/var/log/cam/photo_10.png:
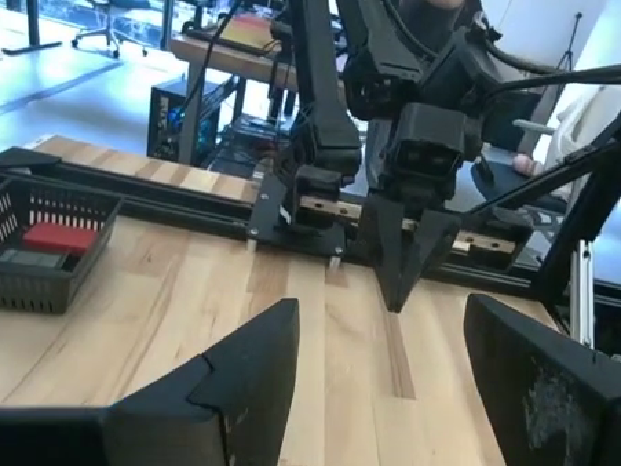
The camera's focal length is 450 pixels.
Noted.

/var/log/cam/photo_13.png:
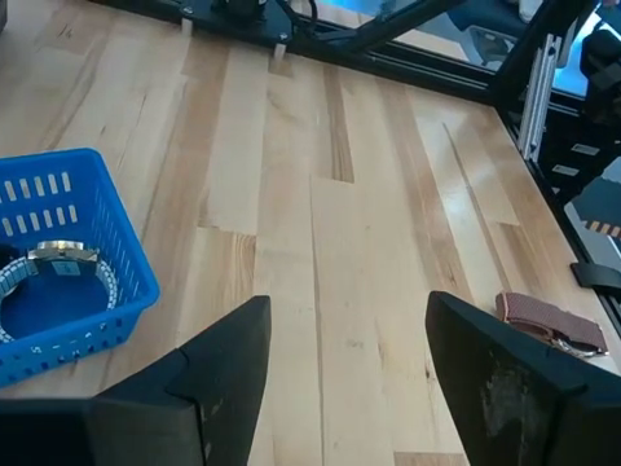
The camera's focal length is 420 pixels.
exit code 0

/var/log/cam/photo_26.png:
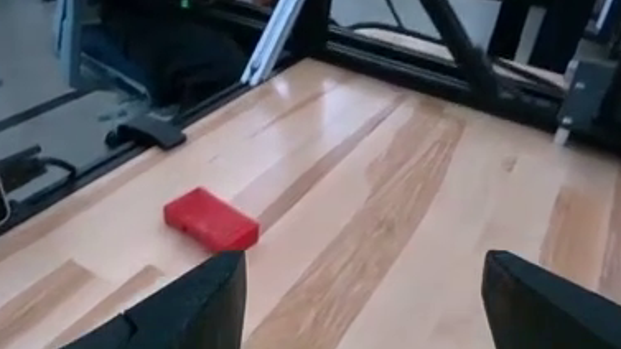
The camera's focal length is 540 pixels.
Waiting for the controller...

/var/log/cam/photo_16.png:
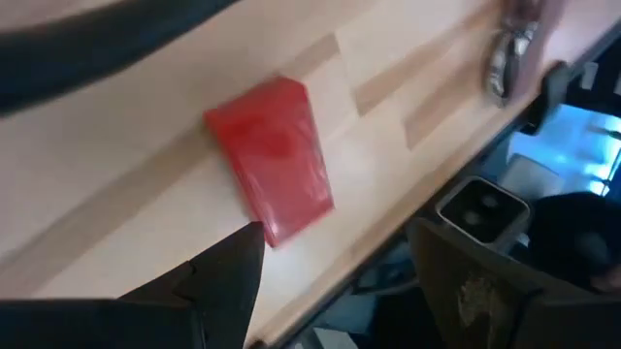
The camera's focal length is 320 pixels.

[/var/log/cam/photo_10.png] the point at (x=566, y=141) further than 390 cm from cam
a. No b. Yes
a.

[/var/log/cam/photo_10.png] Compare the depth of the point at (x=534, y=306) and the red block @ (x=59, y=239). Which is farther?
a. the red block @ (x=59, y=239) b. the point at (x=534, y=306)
b.

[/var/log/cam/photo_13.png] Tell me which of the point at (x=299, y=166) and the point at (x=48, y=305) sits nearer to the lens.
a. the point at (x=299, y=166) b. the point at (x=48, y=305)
b.

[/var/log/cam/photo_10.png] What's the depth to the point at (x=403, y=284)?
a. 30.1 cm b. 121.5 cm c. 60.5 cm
a.

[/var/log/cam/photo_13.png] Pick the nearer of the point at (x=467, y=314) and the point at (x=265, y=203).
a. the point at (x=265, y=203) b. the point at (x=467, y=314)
b.

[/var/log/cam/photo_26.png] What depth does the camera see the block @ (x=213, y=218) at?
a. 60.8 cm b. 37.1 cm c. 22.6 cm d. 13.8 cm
b.

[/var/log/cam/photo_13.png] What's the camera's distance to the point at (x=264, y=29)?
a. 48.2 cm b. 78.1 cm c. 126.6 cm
a.

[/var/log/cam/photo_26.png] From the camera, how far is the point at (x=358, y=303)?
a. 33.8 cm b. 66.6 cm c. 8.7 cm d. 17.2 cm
a.

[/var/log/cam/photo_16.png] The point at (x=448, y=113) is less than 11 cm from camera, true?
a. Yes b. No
b.

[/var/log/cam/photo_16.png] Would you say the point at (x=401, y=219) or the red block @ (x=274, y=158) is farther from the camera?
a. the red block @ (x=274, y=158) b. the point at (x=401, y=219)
b.

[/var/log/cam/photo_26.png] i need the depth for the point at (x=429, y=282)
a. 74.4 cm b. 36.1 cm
b.

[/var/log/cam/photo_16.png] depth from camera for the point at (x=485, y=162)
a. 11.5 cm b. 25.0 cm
b.

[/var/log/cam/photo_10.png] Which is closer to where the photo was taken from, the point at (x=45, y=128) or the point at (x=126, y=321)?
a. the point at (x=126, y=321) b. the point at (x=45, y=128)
a.

